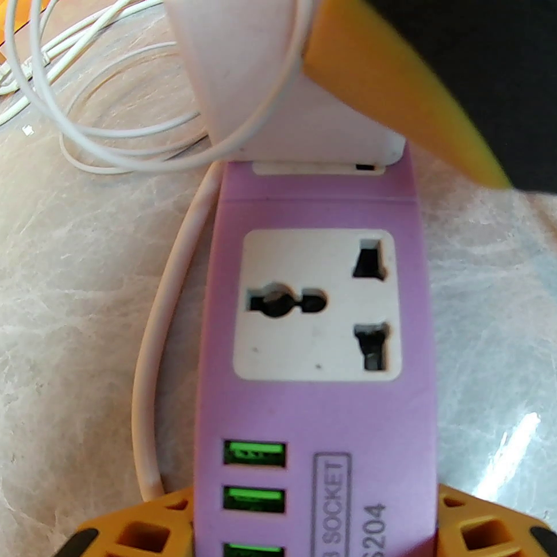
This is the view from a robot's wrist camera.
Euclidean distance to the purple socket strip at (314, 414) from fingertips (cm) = 3.3
